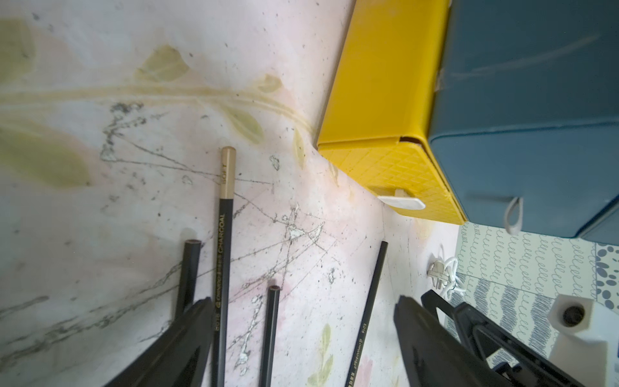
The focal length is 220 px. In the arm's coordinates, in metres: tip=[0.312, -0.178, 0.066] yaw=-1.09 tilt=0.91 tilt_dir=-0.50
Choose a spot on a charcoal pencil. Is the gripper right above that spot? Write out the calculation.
Charcoal pencil: pixel (223, 241)
Going straight down, the gripper lands at: (243, 278)
Offset right in the picture ≈ -0.015 m
Offset up in the picture ≈ 0.025 m
Picture right, in the arm's axes = (cos(yaw), sin(yaw)) = (cos(-1.09), sin(-1.09)) = (0.462, -0.887)
Picture up, in the arm's axes = (-sin(yaw), cos(yaw)) = (0.887, 0.462)
Move = offset right × picture right + offset up × picture up = -0.015 × (0.462, -0.887) + 0.025 × (0.887, 0.462) = (0.015, 0.025) m
Goal = tip + move = (0.312, -0.178) + (0.015, 0.025) = (0.327, -0.153) m
Length of the move = √(0.015² + 0.025²) = 0.029 m
Lined up (within 0.02 m)? 0.029 ≥ 0.02, so no
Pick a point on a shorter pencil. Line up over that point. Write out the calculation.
Shorter pencil: pixel (272, 328)
Going straight down, the gripper lands at: (243, 278)
Offset right in the picture ≈ 0.020 m
Offset up in the picture ≈ -0.036 m
Picture right, in the arm's axes = (cos(yaw), sin(yaw)) = (cos(-1.09), sin(-1.09)) = (0.462, -0.887)
Picture up, in the arm's axes = (-sin(yaw), cos(yaw)) = (0.887, 0.462)
Move = offset right × picture right + offset up × picture up = 0.020 × (0.462, -0.887) + (-0.036) × (0.887, 0.462) = (-0.023, -0.034) m
Goal = tip + move = (0.312, -0.178) + (-0.023, -0.034) = (0.289, -0.212) m
Length of the move = √((-0.023)² + (-0.034)²) = 0.041 m
Lined up before the move (within 0.02 m)? 0.041 ≥ 0.02, so no
